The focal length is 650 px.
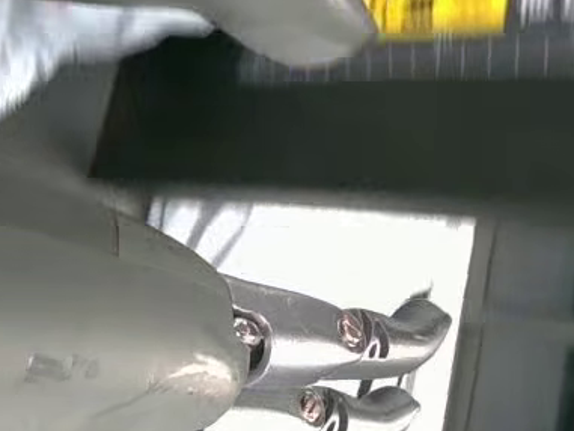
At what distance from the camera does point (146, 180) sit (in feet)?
1.051

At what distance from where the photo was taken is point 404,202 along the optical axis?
23.3 centimetres

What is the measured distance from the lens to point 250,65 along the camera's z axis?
0.293m

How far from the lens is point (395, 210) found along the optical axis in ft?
0.776

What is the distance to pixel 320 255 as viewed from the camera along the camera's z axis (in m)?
0.445
